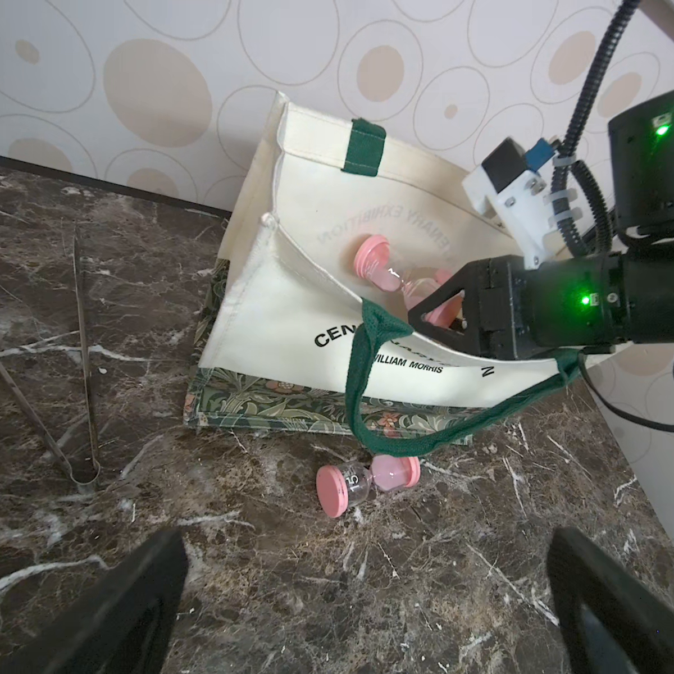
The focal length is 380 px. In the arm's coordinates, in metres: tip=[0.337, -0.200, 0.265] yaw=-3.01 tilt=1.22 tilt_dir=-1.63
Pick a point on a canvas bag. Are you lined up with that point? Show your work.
Canvas bag: pixel (338, 183)
Spot straight below the gripper: (199, 634)
Error right in the image ≈ 0.008 m
Error up in the image ≈ 0.270 m
Image right, in the arm's axes = (cos(yaw), sin(yaw)) = (cos(-3.01), sin(-3.01)) = (-0.991, -0.131)
Image up, in the arm's axes = (-sin(yaw), cos(yaw)) = (0.131, -0.991)
Move = error right × image right + error up × image up = 0.008 × (-0.991, -0.131) + 0.270 × (0.131, -0.991) = (0.027, -0.269) m
New position = tip + move = (0.337, -0.200) + (0.027, -0.269) = (0.364, -0.469) m
Length of the move = √(0.027² + (-0.269)²) = 0.270 m
Lined up (within 0.02 m)? 0.270 ≥ 0.02, so no
